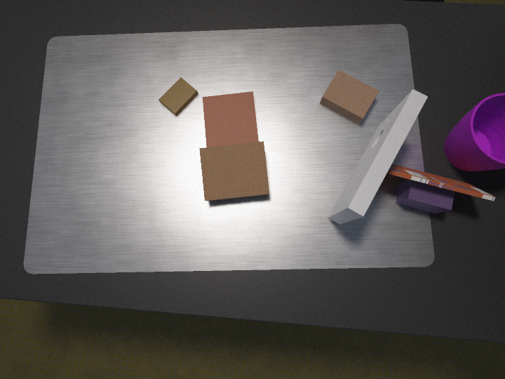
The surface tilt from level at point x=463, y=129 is 84 degrees.
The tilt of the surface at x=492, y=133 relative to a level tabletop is 78 degrees.
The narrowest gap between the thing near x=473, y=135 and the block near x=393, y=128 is 7.5 centimetres.
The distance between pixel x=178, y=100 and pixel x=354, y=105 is 29.3 centimetres.
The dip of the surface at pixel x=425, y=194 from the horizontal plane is 0 degrees.
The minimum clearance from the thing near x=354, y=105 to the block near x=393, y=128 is 3.0 centimetres.
